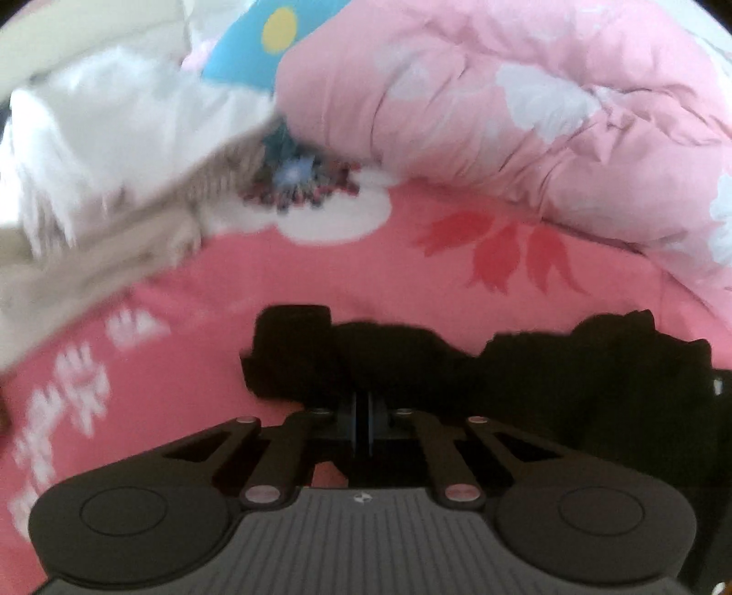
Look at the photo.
Roughly how much farther back than pixel (588, 434) is pixel (190, 80)?
A. 31.6 centimeters
B. 17.6 centimeters
C. 9.7 centimeters
B. 17.6 centimeters
Say whether pixel (583, 137) sits closer to the lens than pixel (495, 408) does.
A. Yes
B. No
B. No
distance from camera to pixel (141, 426)?
A. 13.5 centimeters
B. 29.6 centimeters
A. 13.5 centimeters
